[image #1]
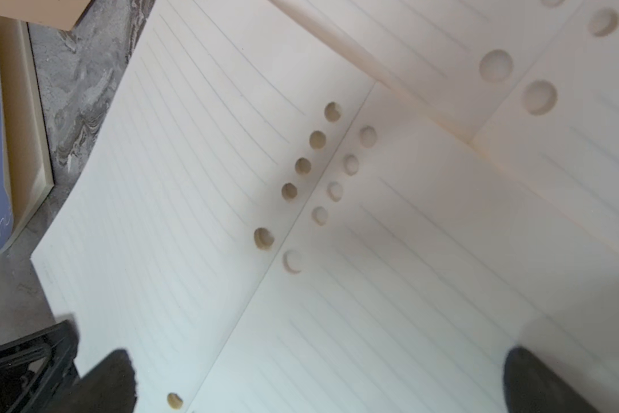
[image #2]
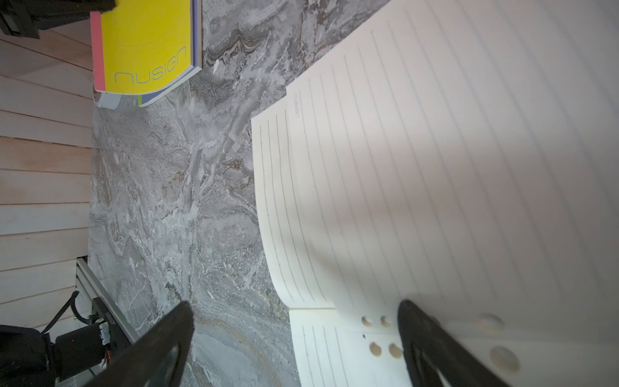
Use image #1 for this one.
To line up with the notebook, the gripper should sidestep right.
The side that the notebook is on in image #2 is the right.
